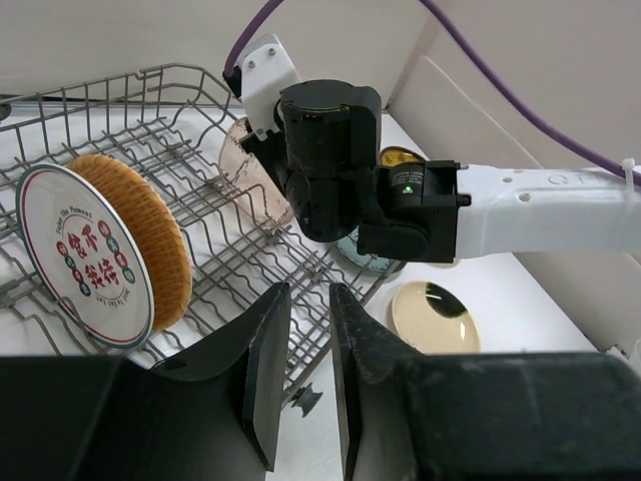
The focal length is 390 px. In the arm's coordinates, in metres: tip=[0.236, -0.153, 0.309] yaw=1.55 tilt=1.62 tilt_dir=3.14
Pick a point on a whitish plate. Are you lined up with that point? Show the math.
Whitish plate: pixel (81, 248)
Going straight down, the gripper lands at: (194, 468)
Gap right in the picture: about -0.143 m
Gap up in the picture: about 0.146 m
Picture right, in the arm's axes = (cos(yaw), sin(yaw)) = (cos(1.55), sin(1.55)) = (0.021, 1.000)
Picture up, in the arm's axes = (-sin(yaw), cos(yaw)) = (-1.000, 0.021)
Move = gap right * picture right + gap up * picture up = -0.143 * (0.021, 1.000) + 0.146 * (-1.000, 0.021) = (-0.149, -0.140) m
New position = tip + move = (0.236, -0.153) + (-0.149, -0.140) = (0.087, -0.293) m
Distance to move = sqrt((-0.149)^2 + (-0.140)^2) = 0.204 m
Lined up (within 0.02 m)? 0.204 >= 0.02, so no
